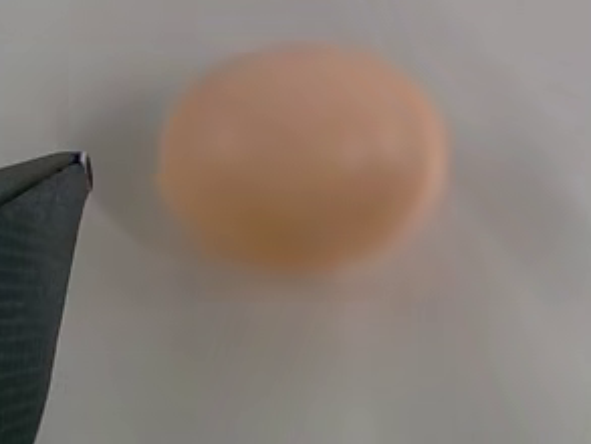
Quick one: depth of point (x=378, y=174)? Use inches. 5.3 inches
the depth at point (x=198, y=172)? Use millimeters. 133 millimeters
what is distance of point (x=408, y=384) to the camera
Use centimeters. 13.4 centimeters
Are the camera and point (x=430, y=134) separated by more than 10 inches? no
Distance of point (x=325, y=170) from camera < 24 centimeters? yes
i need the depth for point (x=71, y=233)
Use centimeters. 9.9 centimeters
